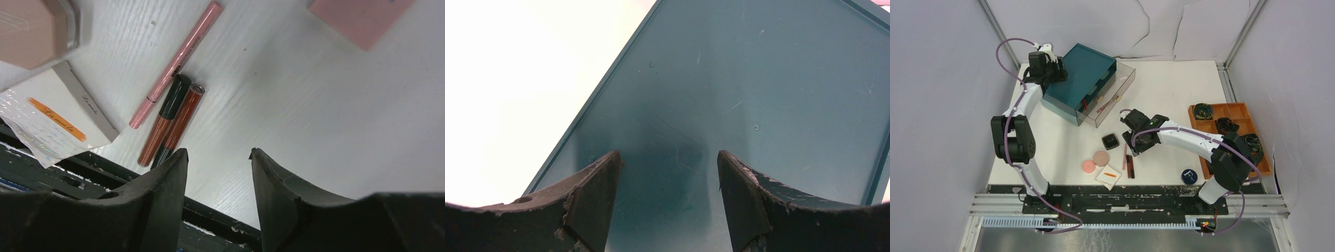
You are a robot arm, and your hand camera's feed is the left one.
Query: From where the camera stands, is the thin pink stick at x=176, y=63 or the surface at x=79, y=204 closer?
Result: The surface at x=79, y=204.
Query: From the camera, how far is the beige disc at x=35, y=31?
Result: Approx. 14.6 centimetres.
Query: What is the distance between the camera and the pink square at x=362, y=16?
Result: Approx. 14.6 centimetres.
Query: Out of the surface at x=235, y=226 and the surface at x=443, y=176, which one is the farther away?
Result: The surface at x=235, y=226.
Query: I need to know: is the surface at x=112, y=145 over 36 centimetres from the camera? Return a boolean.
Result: False
